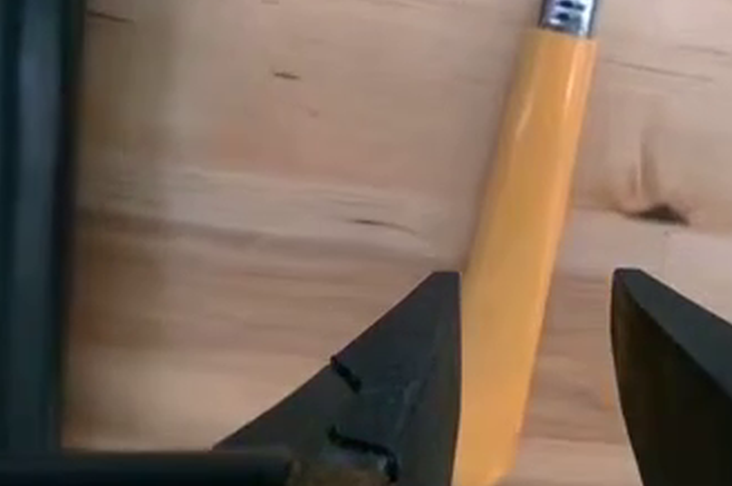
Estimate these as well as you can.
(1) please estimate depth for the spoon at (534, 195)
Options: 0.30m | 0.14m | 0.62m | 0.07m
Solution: 0.14m
